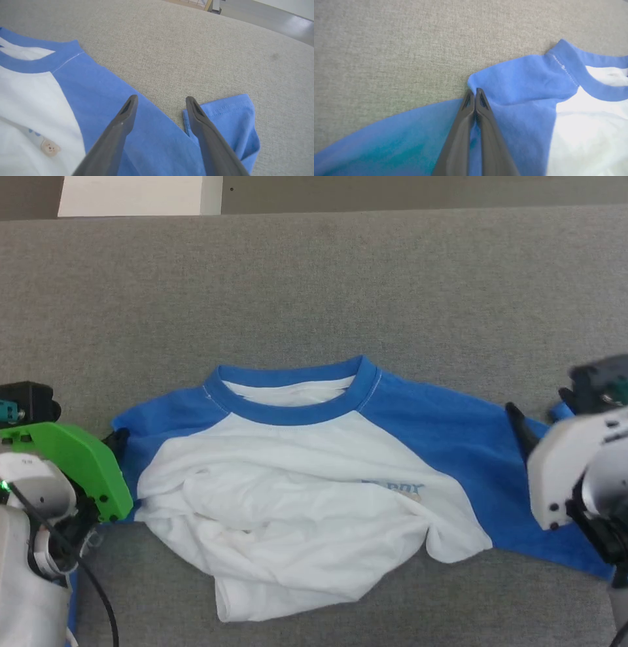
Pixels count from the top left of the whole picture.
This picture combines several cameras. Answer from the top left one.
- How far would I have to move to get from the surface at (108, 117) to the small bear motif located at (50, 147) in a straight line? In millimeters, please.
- 67 mm.
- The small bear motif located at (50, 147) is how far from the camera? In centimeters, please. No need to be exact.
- 12 cm.
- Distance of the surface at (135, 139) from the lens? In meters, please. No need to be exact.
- 0.13 m.
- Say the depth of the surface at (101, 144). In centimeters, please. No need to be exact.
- 6 cm.
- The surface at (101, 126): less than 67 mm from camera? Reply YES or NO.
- NO.
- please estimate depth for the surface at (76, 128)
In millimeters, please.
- 135 mm.
